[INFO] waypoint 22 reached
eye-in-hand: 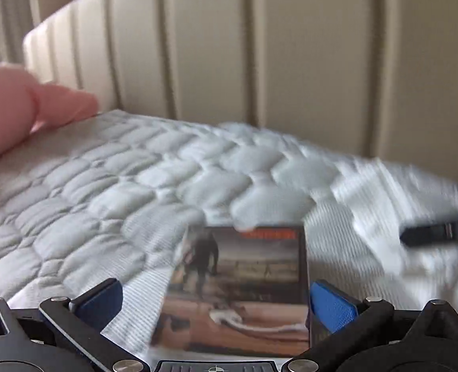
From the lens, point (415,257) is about 199 mm away.
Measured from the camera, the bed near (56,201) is 320 mm away.
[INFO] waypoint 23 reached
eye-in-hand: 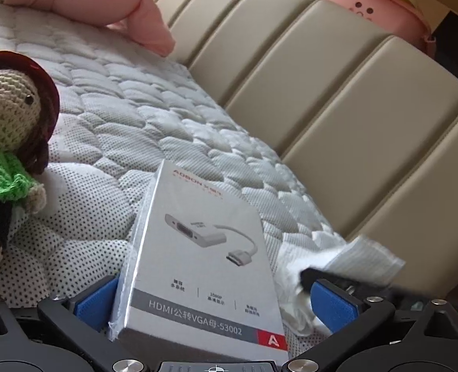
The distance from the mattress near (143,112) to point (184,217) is 214 mm.
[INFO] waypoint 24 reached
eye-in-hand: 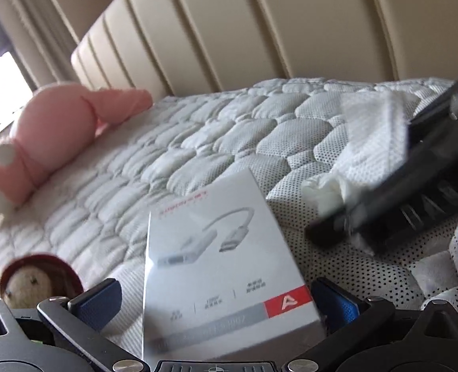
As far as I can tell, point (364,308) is 90 mm from the camera.
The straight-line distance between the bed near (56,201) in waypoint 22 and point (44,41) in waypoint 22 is 817 mm.
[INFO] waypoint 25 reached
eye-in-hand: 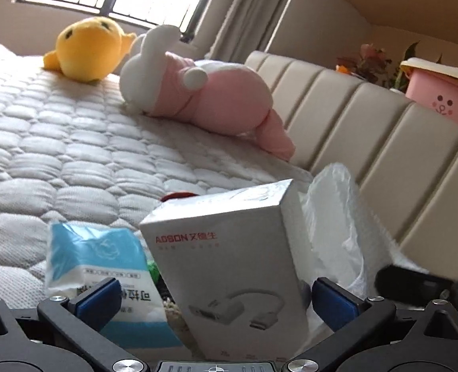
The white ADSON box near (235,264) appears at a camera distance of 117 mm.
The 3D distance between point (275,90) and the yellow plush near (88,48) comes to 697 mm.
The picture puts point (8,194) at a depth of 246 mm.
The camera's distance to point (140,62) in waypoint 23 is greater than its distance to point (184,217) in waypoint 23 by 339 mm.
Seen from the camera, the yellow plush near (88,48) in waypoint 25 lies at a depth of 706 mm.
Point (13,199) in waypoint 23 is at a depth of 103 mm.
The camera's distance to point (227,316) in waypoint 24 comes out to 118 mm.
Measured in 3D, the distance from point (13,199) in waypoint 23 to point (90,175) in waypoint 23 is 89 mm.
